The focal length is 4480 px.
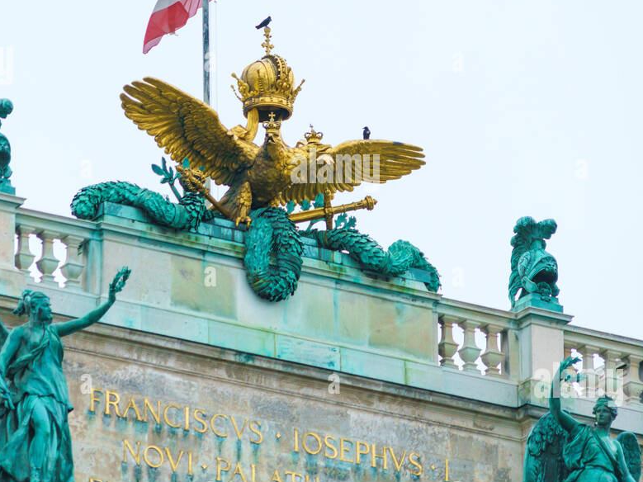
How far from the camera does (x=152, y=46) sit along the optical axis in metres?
53.5

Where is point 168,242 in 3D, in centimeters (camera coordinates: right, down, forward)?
(-163, 1, 4776)

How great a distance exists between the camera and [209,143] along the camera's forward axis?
48560 millimetres

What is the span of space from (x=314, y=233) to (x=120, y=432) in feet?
12.4

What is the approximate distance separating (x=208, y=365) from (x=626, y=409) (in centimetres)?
523

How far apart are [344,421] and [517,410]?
2165mm

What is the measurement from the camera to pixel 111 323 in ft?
154

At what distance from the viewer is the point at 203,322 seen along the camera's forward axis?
156 ft

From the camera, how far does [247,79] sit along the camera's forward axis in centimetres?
4908

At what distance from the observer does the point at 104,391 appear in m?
46.6

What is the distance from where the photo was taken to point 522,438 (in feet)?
161

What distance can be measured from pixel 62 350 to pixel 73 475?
1294mm

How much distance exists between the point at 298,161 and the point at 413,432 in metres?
3.20

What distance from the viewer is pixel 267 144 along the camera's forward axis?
48621 millimetres

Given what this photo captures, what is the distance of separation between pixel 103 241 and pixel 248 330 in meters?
1.85

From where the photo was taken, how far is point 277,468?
47333 mm

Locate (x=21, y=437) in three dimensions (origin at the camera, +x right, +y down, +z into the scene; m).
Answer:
(-3.01, 1.97, 44.93)

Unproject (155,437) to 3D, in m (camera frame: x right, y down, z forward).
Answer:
(-1.73, 2.05, 46.74)
